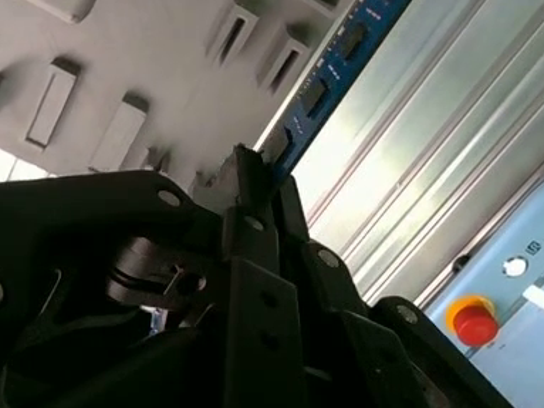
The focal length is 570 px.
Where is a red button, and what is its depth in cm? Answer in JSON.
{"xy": [476, 326], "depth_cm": 39.5}
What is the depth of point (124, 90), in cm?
35.3
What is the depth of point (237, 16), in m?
0.310
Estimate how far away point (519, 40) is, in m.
0.347
